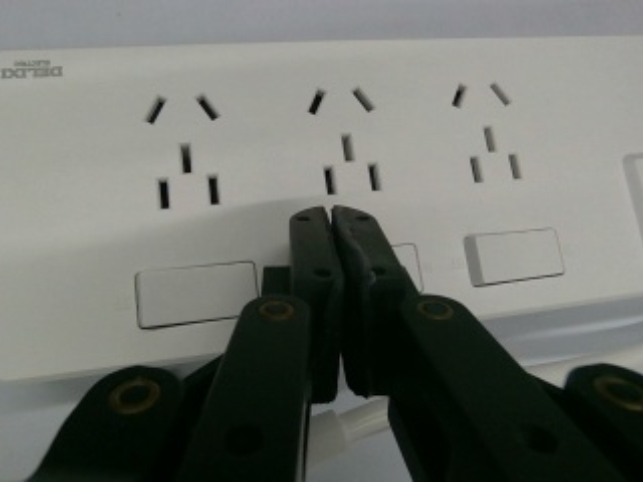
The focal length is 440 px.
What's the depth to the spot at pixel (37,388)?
117 mm
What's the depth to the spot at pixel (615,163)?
139 mm
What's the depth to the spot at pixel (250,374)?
59 mm
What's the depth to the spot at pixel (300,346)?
64 mm
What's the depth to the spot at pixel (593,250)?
131 mm
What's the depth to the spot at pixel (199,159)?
114 mm
